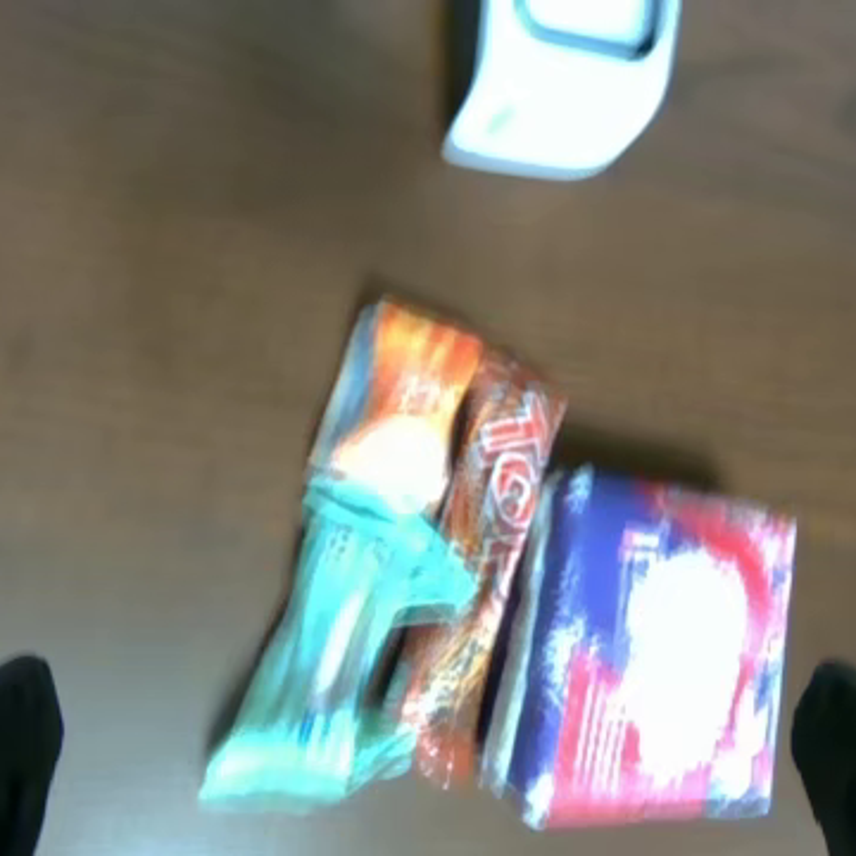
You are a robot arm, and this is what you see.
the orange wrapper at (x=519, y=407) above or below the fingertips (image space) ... above
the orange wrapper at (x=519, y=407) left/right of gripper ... right
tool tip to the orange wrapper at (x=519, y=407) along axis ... 24.8 cm
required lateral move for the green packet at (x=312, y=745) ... left
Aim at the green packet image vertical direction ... down
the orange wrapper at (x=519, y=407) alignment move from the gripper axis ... 4.5 cm to the right, 7.3 cm down
